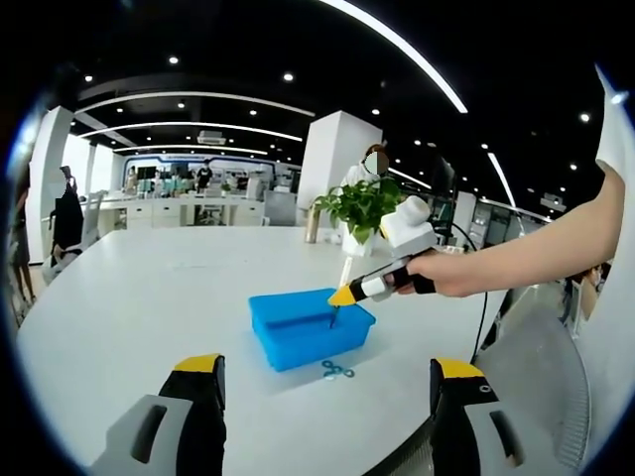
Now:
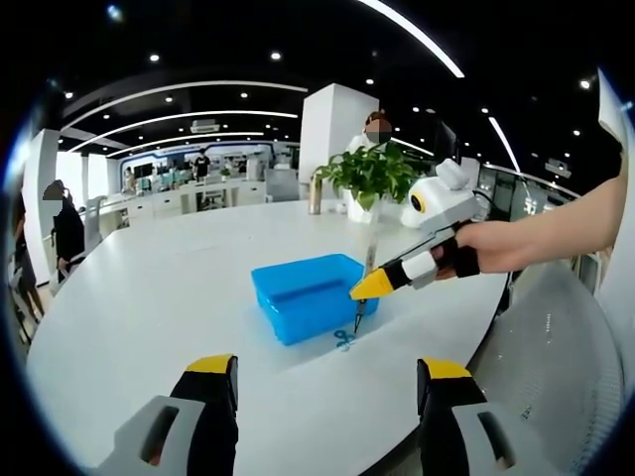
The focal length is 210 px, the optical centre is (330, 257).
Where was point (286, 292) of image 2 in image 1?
[280, 320]
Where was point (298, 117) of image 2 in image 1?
[302, 141]
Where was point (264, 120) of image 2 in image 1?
[269, 140]
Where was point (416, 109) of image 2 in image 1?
[417, 142]
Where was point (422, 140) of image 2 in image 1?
[421, 173]
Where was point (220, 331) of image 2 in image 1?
[215, 351]
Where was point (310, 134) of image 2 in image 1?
[312, 161]
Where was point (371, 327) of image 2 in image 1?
[358, 360]
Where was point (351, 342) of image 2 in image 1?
[338, 372]
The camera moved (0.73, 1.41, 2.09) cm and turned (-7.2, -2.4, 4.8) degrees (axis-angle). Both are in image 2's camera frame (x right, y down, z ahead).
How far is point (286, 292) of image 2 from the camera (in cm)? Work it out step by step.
In image 1: (280, 320)
Lens distortion: small
Corrected for the turn = (280, 320) rotated by (7.2, 2.4, -4.8) degrees = (295, 295)
Shift in x = 295 - 286 = 9 px, too small to triangulate
Depth: about 33.7 cm
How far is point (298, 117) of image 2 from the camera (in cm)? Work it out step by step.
In image 1: (302, 141)
Lens distortion: too large to triangulate
Depth: about 403.7 cm
